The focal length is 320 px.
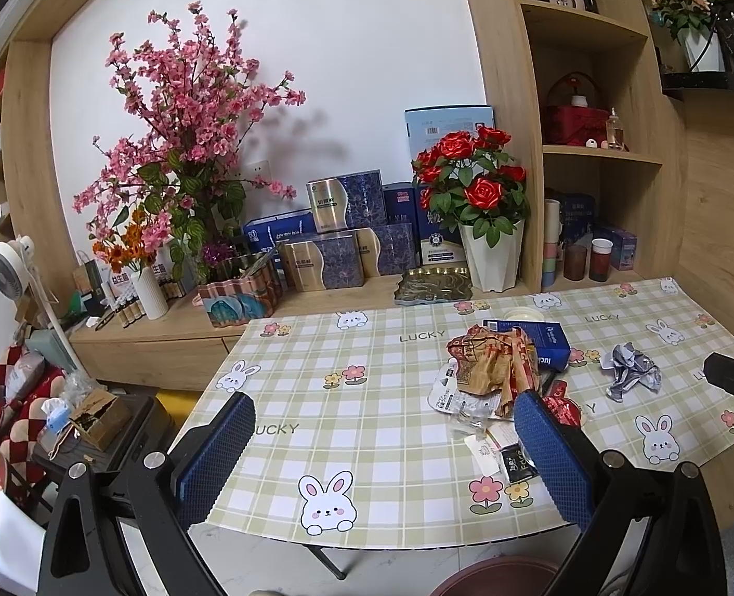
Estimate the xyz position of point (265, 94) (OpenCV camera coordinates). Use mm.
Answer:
(-296, -582, 750)

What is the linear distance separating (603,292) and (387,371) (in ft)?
1.937

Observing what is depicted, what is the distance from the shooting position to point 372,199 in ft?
2.909

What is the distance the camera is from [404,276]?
3.171 ft

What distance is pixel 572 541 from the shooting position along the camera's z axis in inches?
20.20

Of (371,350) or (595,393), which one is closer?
(595,393)

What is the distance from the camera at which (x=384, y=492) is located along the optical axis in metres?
0.347

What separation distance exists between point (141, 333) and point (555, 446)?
1270 millimetres

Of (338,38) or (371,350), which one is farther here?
(338,38)

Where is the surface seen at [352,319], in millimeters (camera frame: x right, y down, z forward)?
(-35, 51, 747)

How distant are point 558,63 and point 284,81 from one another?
0.890 meters

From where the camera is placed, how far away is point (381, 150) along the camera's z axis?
97.5 cm

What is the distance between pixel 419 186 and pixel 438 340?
1.673 ft

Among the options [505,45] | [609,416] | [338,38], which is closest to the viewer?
[609,416]

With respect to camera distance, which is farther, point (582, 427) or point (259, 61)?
point (259, 61)

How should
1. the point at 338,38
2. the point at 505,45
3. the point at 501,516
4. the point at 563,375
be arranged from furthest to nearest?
1. the point at 338,38
2. the point at 505,45
3. the point at 563,375
4. the point at 501,516

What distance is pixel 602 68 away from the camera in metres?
0.624

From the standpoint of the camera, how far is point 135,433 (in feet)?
2.505

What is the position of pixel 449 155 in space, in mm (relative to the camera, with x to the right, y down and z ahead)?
(172, -302, 615)

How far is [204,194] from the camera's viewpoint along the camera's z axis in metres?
0.933

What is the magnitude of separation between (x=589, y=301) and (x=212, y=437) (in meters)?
0.798

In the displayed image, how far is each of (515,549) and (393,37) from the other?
5.033ft

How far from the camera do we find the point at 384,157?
0.984 m
